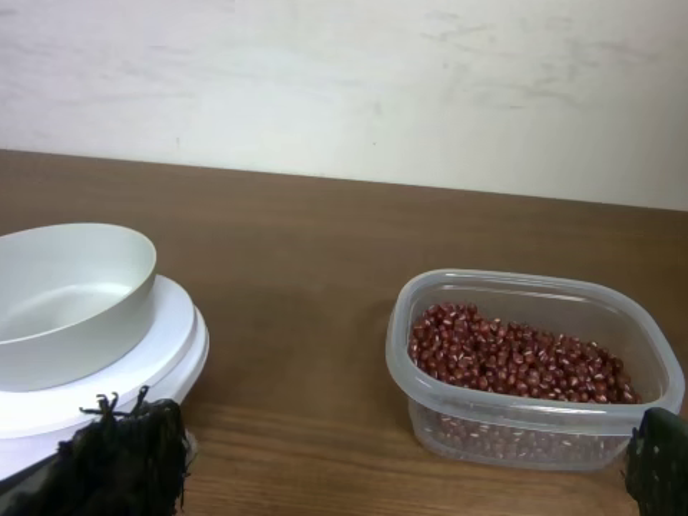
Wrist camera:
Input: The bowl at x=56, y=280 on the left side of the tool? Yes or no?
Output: yes
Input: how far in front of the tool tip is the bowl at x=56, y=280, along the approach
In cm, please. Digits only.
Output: 20.4
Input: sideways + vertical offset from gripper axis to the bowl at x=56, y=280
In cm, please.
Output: left 24.4, down 7.3
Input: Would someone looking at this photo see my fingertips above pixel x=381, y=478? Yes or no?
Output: yes
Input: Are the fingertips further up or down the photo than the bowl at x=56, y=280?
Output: down
